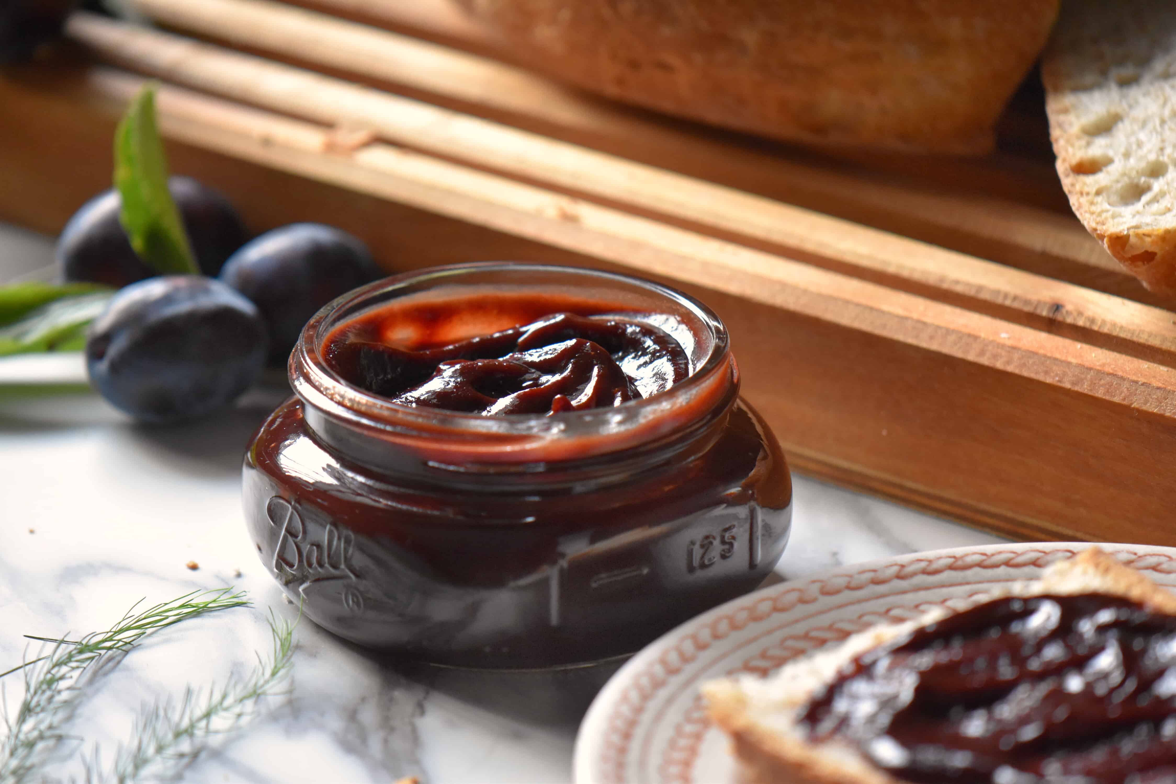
The glass jar neck at pixel <515, 434> sits 260 millimeters from the camera.
The distance from the camera to the green leaf on plum at pixel <150, 190> is 369 millimeters.
From where the picture was taken, pixel <557, 639> is about 270 millimeters away.
As for the dark purple plum at pixel <113, 247> and the jar rim at pixel <493, 427>, the farther away is the dark purple plum.
Measured from the camera, the farther of pixel <856, 206> and pixel <57, 622> is pixel <856, 206>.
The distance of the green leaf on plum at pixel <150, 190> from the glass jar neck at pixel <515, 434> is about 143 millimeters.
Pixel <970, 509> appears at a camera distance of 324 millimeters.
